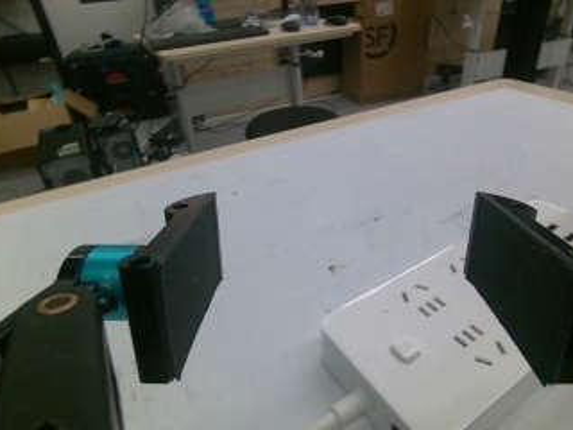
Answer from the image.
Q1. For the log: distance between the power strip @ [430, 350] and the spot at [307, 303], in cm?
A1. about 9.6 cm

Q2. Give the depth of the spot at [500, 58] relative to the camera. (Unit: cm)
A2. about 219.3 cm

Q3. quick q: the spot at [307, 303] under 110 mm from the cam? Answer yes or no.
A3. no

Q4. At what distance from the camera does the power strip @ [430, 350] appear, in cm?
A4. about 19.4 cm

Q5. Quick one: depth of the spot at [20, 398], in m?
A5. about 0.049 m

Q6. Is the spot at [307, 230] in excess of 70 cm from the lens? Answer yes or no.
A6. no

